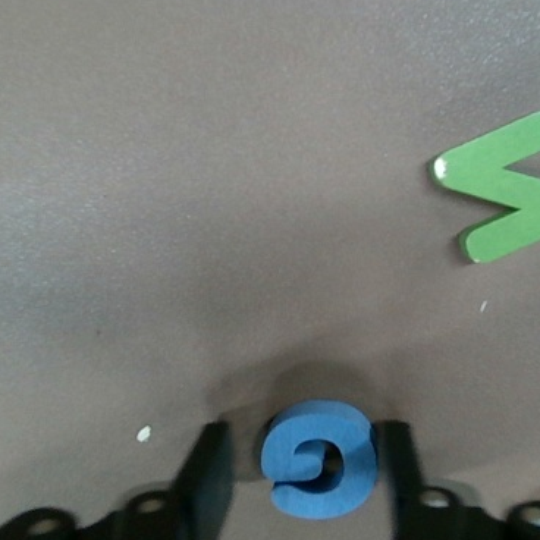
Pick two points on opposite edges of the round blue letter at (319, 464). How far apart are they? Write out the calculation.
True size ≈ 3.2 cm
Edge pixels: (319, 401), (319, 518)
Size in the image = 518 - 401 = 117 px
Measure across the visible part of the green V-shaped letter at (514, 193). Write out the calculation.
True size ≈ 2.9 cm
Edge pixels: (488, 133), (535, 242)
Size in the image = √((535 - 488)² + (242 - 133)²) = 119 px
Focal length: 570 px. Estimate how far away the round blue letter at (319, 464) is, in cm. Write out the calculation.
Depth = focal length · true size / size in the image = 570 · 3.2 / 117 = 15.6 cm
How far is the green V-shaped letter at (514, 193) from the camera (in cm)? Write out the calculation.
Depth = focal length · true size / size in the image = 570 · 2.9 / 119 = 13.9 cm
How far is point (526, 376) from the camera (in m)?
0.154
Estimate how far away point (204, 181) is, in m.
0.146
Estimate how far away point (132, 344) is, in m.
0.154
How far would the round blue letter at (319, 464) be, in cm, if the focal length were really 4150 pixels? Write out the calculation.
Depth = focal length · true size / size in the image = 4150 · 3.2 / 117 = 113.5 cm
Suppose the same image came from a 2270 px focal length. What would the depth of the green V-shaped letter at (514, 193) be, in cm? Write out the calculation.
Depth = focal length · true size / size in the image = 2270 · 2.9 / 119 = 55.3 cm
